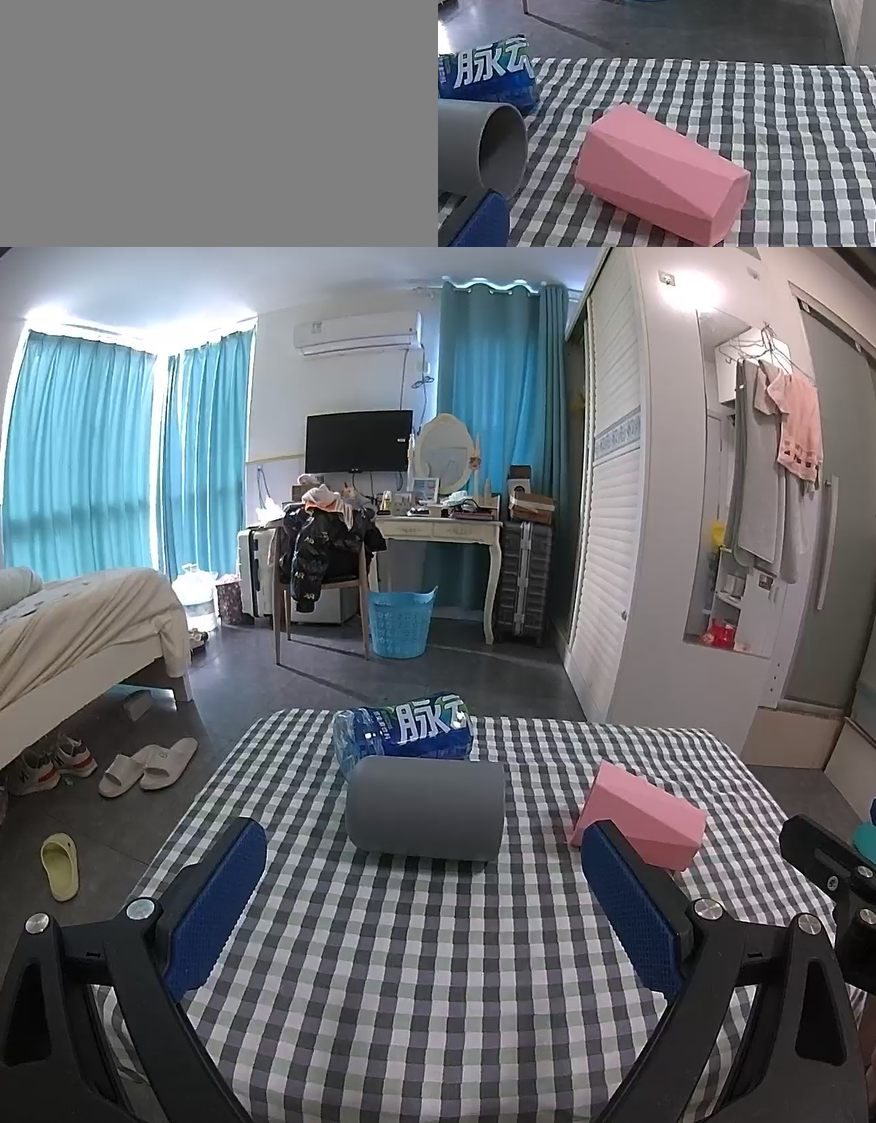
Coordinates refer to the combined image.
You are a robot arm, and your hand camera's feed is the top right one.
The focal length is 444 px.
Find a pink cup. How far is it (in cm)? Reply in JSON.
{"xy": [664, 184], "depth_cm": 24.6}
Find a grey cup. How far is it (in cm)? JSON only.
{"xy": [456, 151], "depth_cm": 25.6}
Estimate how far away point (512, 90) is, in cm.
35.9
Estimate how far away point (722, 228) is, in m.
0.247
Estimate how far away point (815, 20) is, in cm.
185.1
